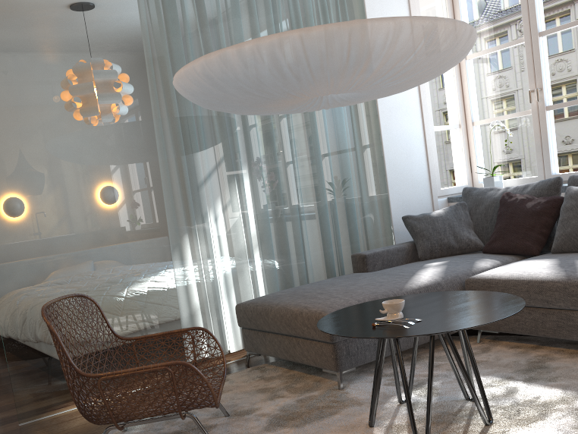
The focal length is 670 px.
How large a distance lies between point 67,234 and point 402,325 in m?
2.11

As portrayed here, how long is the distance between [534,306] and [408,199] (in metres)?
1.86

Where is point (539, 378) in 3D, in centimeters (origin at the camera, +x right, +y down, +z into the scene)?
(117, 75, 308)

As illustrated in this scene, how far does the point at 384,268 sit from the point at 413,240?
29.7 inches

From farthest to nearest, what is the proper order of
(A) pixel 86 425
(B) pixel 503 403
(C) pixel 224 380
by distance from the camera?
(A) pixel 86 425, (C) pixel 224 380, (B) pixel 503 403

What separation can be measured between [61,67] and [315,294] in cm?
189

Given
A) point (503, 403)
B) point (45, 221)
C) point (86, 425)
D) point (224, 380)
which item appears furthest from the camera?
point (45, 221)

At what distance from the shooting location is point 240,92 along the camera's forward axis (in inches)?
117

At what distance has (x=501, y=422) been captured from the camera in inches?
102

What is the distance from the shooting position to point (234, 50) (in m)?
2.75

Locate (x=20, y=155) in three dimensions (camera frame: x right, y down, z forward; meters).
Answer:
(-1.45, -0.33, 3.66)

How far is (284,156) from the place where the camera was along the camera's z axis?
4611 mm

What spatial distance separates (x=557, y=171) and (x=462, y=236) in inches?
1437

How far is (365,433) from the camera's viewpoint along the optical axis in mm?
2690

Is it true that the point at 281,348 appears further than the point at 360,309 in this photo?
Yes

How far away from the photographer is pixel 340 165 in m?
4.87

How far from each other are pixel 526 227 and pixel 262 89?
2.16 meters

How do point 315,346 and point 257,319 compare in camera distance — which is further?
point 257,319

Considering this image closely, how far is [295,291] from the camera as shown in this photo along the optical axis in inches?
159

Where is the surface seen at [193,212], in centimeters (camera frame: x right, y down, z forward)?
(-60, -3, 421)

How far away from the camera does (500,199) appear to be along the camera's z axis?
15.2 ft

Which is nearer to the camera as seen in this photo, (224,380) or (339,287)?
(224,380)

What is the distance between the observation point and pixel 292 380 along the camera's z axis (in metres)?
3.65
